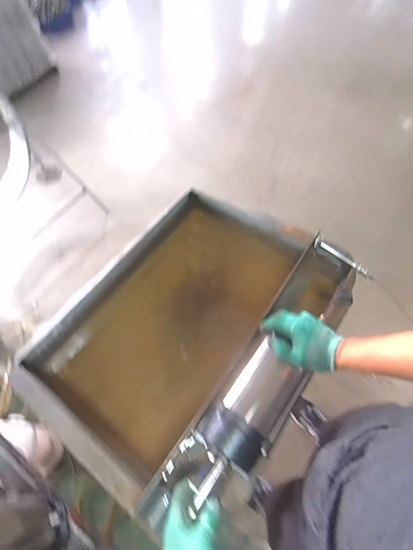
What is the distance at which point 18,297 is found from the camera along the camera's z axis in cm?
166.1

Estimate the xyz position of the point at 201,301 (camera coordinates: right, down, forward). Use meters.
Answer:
(-0.016, 0.085, 0.936)

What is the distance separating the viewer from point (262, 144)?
81.50 inches

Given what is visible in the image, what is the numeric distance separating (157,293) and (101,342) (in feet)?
0.678

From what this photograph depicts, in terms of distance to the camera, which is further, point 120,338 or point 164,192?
point 164,192

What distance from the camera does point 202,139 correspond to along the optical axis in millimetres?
2005

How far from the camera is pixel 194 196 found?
0.958 meters

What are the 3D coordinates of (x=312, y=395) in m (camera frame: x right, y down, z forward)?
(0.463, 0.527, 1.282)

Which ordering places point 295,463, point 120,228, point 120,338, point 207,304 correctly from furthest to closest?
point 120,228
point 295,463
point 207,304
point 120,338

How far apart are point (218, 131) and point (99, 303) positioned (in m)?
1.644

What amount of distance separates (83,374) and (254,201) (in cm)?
155.2

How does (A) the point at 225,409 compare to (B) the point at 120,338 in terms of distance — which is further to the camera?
(B) the point at 120,338

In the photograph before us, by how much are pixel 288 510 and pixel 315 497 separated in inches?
6.13

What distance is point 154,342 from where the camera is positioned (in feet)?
2.784

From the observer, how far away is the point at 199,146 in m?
1.998

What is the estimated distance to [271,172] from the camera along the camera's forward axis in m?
2.135

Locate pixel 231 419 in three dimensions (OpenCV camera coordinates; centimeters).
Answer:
(4.3, 24.7, 50.2)

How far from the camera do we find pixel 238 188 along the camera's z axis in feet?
6.348

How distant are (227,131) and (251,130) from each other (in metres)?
0.185

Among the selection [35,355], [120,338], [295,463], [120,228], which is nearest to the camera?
[35,355]

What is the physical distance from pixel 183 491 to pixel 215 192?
174.4 cm

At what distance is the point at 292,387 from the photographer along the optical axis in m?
0.549

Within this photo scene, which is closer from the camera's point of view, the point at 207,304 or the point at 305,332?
the point at 305,332
